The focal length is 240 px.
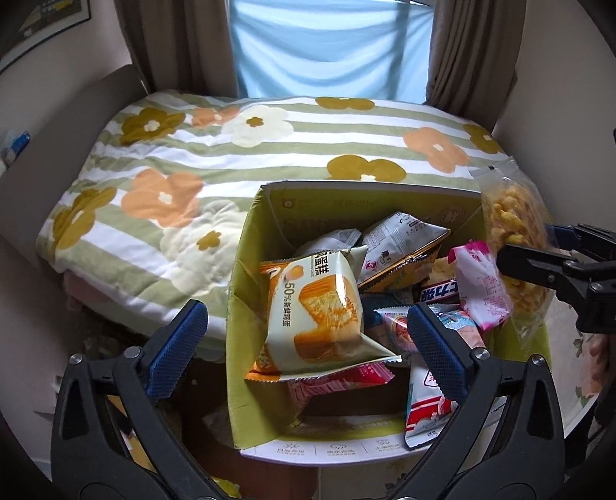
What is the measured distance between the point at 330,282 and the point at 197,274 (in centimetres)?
44.3

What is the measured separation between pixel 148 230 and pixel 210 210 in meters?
0.19

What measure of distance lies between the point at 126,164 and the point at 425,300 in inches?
38.34

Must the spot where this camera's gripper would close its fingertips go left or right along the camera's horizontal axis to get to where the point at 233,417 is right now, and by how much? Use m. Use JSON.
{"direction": "left", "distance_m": 0.050}

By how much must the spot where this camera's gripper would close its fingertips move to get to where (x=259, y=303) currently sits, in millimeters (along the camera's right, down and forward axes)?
(-47, 32, 93)

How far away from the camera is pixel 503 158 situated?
0.82m

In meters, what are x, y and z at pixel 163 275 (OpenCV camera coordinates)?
(-0.344, 0.096, 0.488)

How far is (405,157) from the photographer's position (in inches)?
31.20

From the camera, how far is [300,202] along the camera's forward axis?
0.874ft

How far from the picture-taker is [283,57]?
0.98 metres

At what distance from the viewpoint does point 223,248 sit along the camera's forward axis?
1.800ft

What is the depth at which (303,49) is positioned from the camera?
956mm

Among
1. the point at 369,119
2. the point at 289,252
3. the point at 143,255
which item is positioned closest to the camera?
the point at 289,252

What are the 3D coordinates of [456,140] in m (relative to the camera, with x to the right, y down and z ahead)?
(0.689, -0.442, 0.875)

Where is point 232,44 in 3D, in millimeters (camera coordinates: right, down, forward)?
(-372, -955, 848)

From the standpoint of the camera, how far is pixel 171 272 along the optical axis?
50.2cm

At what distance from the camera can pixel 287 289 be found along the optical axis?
0.586 ft

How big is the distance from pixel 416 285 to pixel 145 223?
0.64 meters

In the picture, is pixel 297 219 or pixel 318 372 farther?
pixel 297 219

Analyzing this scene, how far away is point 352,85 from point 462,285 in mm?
1271

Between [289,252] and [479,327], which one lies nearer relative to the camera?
[479,327]

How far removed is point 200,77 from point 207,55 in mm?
151

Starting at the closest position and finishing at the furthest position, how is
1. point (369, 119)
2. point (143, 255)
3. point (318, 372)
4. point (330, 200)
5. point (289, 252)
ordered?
point (318, 372), point (330, 200), point (289, 252), point (143, 255), point (369, 119)

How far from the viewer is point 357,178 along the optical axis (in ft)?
2.35

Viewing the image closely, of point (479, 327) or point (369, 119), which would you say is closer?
point (479, 327)

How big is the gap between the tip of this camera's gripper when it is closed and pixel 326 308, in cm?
3.1

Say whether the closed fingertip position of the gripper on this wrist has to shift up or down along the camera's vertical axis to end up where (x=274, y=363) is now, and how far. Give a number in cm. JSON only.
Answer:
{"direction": "down", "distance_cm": 5.7}
